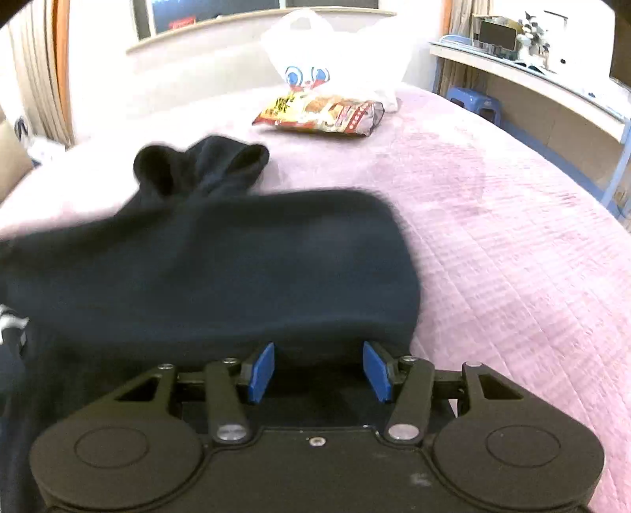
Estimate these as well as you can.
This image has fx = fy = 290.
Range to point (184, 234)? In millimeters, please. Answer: 167 millimeters
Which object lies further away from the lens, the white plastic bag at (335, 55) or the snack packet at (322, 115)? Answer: The white plastic bag
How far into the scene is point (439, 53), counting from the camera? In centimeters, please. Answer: 135.8 centimeters
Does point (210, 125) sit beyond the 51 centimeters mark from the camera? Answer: Yep
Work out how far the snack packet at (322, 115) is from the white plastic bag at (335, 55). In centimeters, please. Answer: 35.9 centimeters
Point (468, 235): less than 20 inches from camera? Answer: Yep
